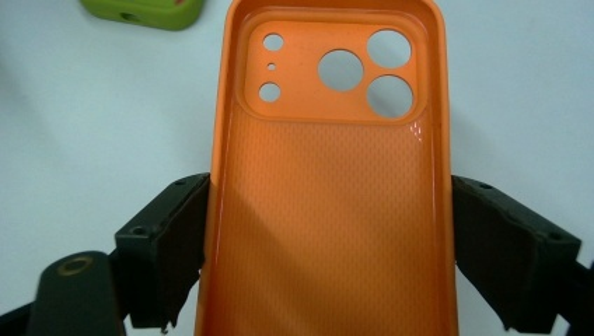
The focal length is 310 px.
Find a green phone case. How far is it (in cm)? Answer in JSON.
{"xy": [166, 14], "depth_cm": 17.4}
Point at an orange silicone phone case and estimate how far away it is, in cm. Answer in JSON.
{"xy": [328, 263], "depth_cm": 8.6}
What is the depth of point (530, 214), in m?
0.07
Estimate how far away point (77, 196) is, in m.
0.16
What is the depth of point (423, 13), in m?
0.10
